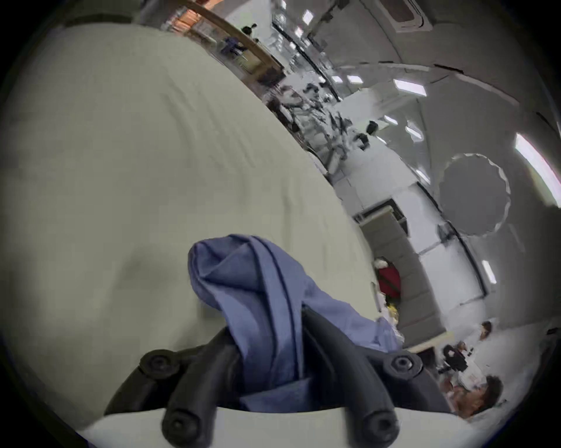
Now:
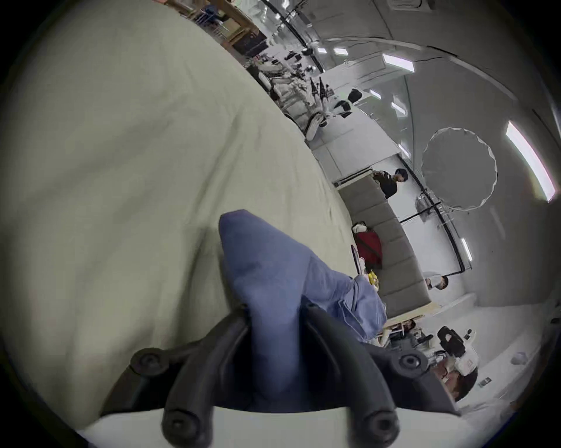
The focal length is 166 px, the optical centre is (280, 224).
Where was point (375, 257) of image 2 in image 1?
[395, 291]
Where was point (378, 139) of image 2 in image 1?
[397, 170]
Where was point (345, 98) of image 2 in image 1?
[363, 131]
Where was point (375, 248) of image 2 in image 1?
[395, 282]
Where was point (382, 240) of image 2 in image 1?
[401, 274]
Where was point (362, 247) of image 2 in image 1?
[383, 282]
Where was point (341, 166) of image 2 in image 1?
[362, 199]
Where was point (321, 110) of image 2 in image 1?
[341, 144]
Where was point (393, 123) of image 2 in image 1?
[410, 150]
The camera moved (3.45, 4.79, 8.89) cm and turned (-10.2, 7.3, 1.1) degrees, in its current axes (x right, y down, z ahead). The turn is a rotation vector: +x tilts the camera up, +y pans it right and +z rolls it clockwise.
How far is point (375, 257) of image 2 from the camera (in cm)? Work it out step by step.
In image 1: (395, 291)
Lens distortion: too large to triangulate
Depth by eye ≈ 88.3 cm
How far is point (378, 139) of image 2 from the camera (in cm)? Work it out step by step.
In image 1: (397, 170)
Lens distortion: too large to triangulate
Depth by eye ≈ 252.2 cm
